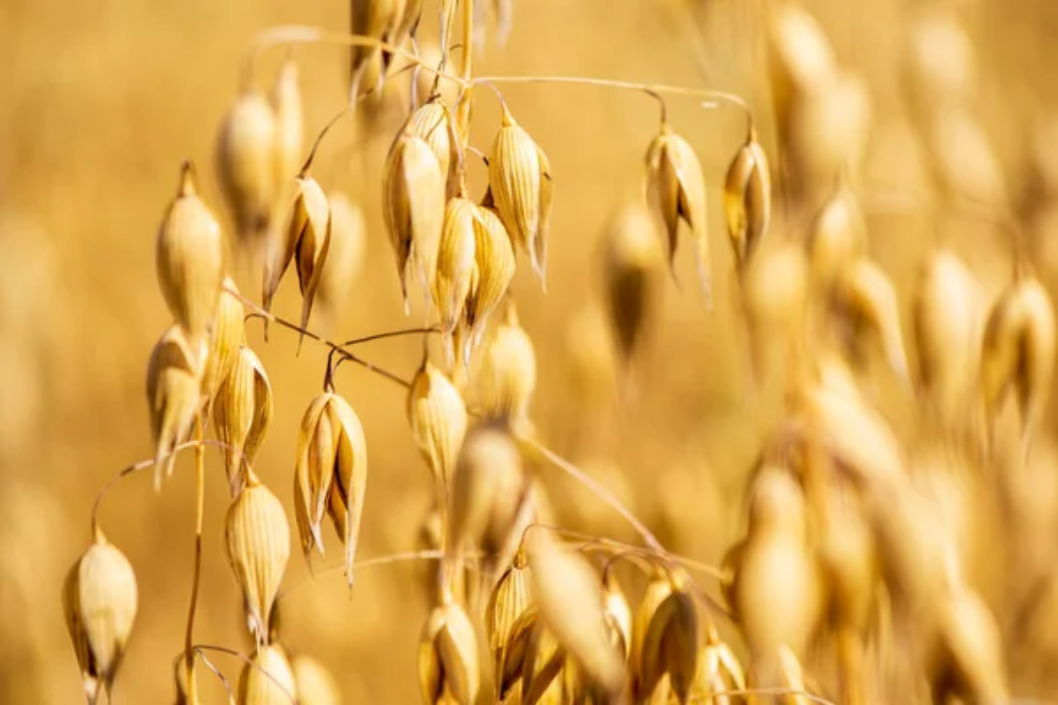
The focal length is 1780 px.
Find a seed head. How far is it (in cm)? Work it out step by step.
Position in the image: (330, 474)
Opposite edges: (330, 392), (350, 586)
Size in pixels = sqrt((350 - 330)^2 + (586 - 392)^2) = 195 px
Actual size: about 2.5 cm
Distance from the camera = focal length * actual size / size in pixels = 1780 * 2.5 / 195 = 22.8 cm
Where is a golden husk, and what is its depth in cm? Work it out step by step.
Position in the image: (191, 259)
Opposite edges: (186, 163), (194, 339)
Size in pixels = sqrt((194 - 186)^2 + (339 - 163)^2) = 176 px
Actual size: about 2.0 cm
Distance from the camera = focal length * actual size / size in pixels = 1780 * 2.0 / 176 = 20.2 cm
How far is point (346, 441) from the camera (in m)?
0.226
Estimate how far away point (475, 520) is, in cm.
19.9
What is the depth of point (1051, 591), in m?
0.315
